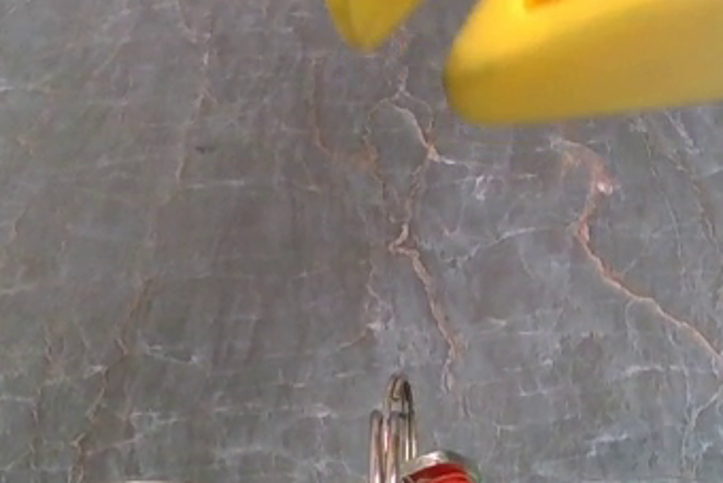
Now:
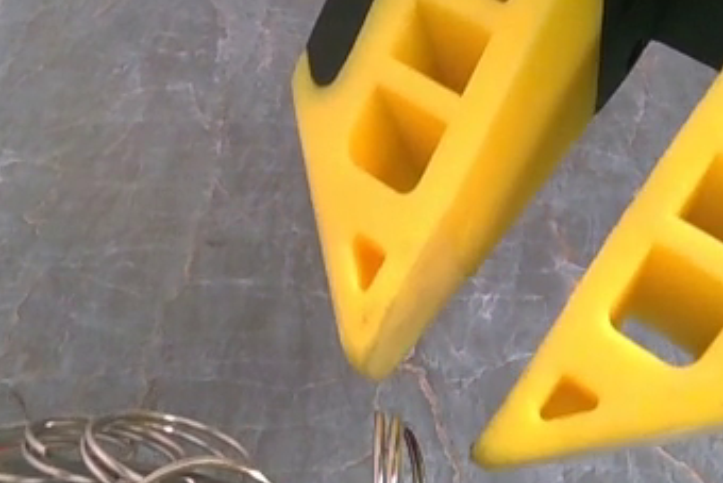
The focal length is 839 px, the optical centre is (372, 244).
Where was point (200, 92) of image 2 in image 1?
[187, 8]
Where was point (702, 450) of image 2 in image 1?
[704, 308]
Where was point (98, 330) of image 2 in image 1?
[94, 239]
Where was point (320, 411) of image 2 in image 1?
[313, 298]
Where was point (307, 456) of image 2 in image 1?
[302, 340]
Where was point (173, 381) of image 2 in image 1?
[168, 280]
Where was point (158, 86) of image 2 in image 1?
[144, 6]
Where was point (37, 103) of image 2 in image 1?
[26, 32]
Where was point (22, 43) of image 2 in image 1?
out of view
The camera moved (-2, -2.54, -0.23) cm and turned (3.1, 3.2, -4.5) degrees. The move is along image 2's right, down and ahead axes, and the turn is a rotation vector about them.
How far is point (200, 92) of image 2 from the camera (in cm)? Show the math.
Same point in image 1: (187, 8)
Lens distortion: small
Corrected for the turn = (187, 8) rotated by (-3.1, -3.2, 4.5) degrees = (158, 38)
Disparity in y = 38 - 92 = -54 px
Pixels from centre = 38 - 244 = -206 px
Depth = (focal length * move down - pixels from centre * move ahead) / disparity = (839 * (-2.54) - (-206) * (-0.23)) / (-54) = (-2131.06 - 47.38) / (-54) = -2178.44 / (-54) = 40.3 cm
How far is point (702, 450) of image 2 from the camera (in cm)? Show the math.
Same point in image 1: (704, 308)
Lens distortion: small
Corrected for the turn = (704, 308) rotated by (-3.1, -3.2, 4.5) degrees = (645, 376)
Disparity in y = 376 - 450 = -74 px
Pixels from centre = 376 - 244 = 132 px
Depth = (focal length * move down - pixels from centre * move ahead) / disparity = (839 * (-2.54) - 132 * (-0.23)) / (-74) = (-2131.06 - (-30.36)) / (-74) = -2100.7 / (-74) = 28.4 cm
